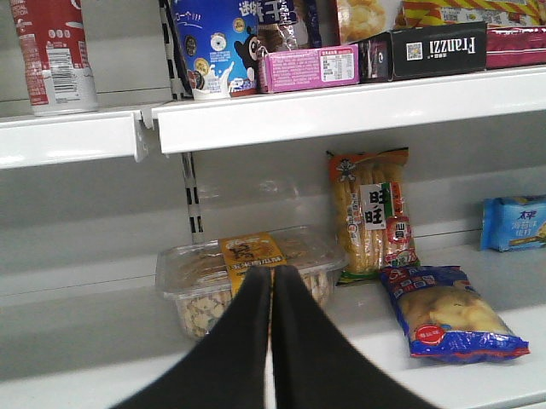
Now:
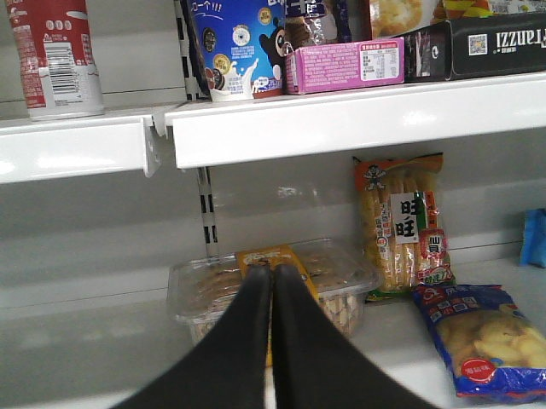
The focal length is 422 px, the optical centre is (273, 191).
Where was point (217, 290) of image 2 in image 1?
[202, 271]
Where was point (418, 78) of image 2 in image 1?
[370, 79]
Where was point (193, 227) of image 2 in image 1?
[179, 217]
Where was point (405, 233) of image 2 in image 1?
[374, 220]
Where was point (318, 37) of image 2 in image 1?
[291, 42]
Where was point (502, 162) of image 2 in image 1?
[463, 156]
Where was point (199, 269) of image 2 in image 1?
[185, 254]
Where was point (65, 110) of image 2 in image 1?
[64, 107]
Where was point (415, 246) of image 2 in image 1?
[383, 232]
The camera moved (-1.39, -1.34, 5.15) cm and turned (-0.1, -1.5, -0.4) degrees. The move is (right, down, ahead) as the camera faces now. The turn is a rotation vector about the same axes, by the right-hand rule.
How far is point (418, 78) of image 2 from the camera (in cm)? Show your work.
Match in image 1: (370, 79)
Lens distortion: small
With the camera's turn undone = (370, 79) rotated by (0.1, 1.5, 0.4) degrees = (383, 78)
Disparity in x = 383 - 418 = -35 px
Pixels from centre = 383 - 273 = 110 px
Depth = (focal length × move right - pixels from centre × move ahead) / disparity = (422 × (-1.39) - 110 × 5.15) / (-35) = (-586.58 - 566.5) / (-35) = -1153.08 / (-35) = 32.9 cm
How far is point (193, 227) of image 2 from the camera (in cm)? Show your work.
Match in image 1: (179, 217)
Lens distortion: small
With the camera's turn undone = (179, 217) rotated by (0.1, 1.5, 0.4) degrees = (190, 216)
Disparity in y = 216 - 227 = -11 px
Pixels from centre = 216 - 191 = 25 px
Depth = (focal length × move down - pixels from centre × move ahead) / disparity = (422 × (-1.34) - 25 × 5.15) / (-11) = (-565.48 - 128.75) / (-11) = -694.23 / (-11) = 63.1 cm
